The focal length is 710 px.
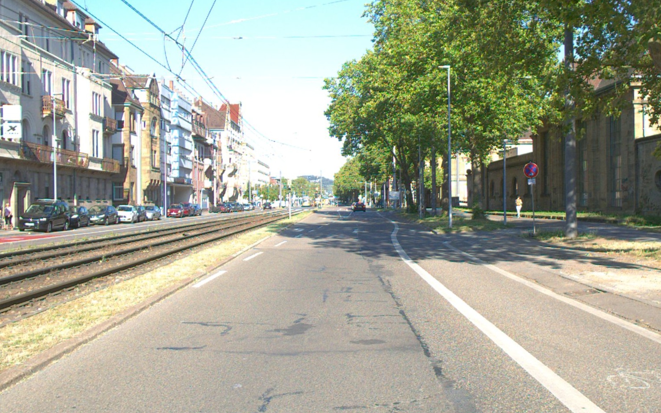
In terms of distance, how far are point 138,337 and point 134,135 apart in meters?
75.1

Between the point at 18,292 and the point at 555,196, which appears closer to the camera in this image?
the point at 18,292

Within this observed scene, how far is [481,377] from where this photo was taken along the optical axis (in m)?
6.36

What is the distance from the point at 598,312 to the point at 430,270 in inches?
251

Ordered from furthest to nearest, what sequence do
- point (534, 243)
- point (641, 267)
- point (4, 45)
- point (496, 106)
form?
point (4, 45) → point (496, 106) → point (534, 243) → point (641, 267)

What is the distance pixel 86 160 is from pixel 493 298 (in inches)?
2237

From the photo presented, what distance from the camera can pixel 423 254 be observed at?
2163 cm

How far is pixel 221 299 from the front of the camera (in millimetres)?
11312

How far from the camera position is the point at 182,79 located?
25.1m

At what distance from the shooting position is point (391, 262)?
18.6 meters

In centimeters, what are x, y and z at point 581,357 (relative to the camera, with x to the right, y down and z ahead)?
(258, 148, 722)

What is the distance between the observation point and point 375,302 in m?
11.2

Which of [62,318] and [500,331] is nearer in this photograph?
[500,331]

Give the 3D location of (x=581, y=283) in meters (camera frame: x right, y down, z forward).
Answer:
(4.95, 1.45, 13.82)

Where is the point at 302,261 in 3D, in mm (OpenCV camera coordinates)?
(-730, 1377, 18871)

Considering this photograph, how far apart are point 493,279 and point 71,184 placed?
173ft

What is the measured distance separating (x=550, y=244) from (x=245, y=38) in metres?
12.9

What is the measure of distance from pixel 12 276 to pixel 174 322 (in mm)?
8747

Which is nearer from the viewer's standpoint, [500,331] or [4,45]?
[500,331]

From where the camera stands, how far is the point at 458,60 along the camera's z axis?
4010 centimetres

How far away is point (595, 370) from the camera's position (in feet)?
21.7

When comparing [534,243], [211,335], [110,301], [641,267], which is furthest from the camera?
[534,243]

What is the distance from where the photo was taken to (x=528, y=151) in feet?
256
